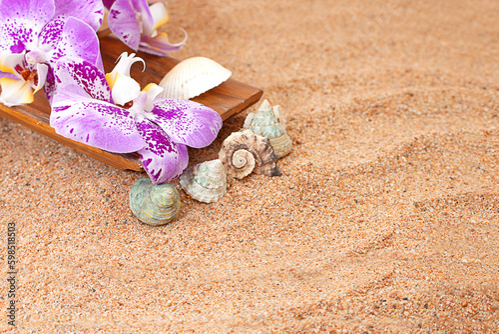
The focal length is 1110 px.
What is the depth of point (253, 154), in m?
0.547
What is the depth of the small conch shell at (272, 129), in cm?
55.8
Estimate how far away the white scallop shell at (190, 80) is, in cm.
56.1
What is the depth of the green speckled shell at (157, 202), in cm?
52.4
